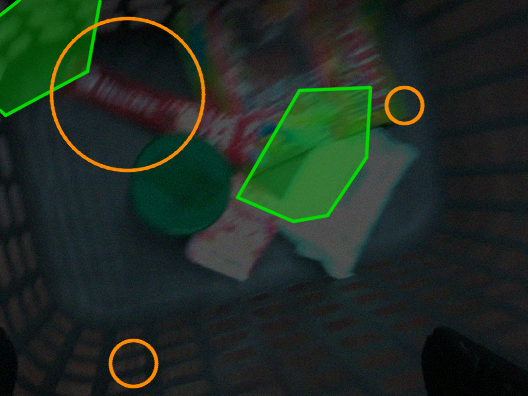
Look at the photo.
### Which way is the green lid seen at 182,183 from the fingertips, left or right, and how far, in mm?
left 26

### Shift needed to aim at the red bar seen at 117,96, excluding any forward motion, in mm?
left 82; up 11

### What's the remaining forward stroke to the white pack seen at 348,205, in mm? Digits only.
233

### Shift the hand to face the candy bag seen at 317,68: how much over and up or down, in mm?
right 74; up 29

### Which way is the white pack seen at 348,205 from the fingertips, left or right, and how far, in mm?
right 104

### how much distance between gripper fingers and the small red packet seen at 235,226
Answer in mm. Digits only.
221

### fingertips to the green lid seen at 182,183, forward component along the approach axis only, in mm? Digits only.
166

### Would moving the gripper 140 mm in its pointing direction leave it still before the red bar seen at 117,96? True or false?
true

